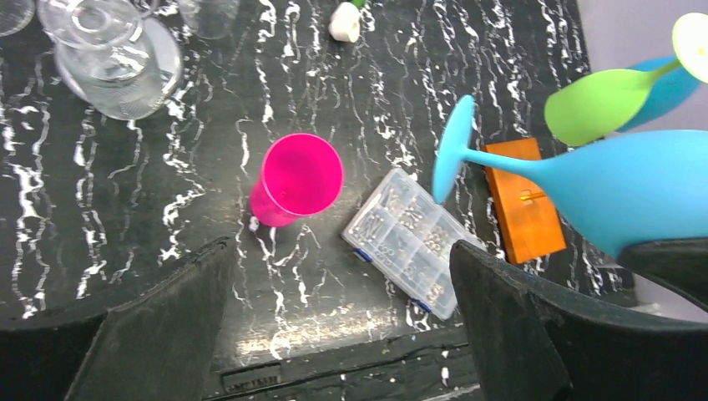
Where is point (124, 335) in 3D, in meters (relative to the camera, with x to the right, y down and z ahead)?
(-0.048, 0.028, 0.076)

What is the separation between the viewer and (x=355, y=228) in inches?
19.71

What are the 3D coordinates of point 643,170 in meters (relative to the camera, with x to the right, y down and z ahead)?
(0.143, -0.016, 0.172)

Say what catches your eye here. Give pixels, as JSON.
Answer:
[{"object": "blue glass", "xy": [619, 192]}]

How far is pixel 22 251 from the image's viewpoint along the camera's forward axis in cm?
40.5

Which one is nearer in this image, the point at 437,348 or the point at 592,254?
the point at 437,348

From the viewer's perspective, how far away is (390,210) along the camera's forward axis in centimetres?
52.7

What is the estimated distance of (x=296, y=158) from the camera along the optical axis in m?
0.401

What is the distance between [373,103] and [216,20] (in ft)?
0.864

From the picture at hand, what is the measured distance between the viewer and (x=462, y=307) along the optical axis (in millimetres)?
136

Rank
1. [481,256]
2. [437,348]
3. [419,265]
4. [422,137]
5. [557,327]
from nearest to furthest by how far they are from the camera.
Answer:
[557,327] → [481,256] → [419,265] → [437,348] → [422,137]

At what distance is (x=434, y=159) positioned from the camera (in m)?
0.613

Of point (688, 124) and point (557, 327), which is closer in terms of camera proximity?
point (557, 327)

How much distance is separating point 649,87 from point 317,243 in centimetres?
44.4

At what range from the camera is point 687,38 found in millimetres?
341

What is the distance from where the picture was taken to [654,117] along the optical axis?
0.466m

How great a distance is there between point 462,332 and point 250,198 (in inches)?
15.67
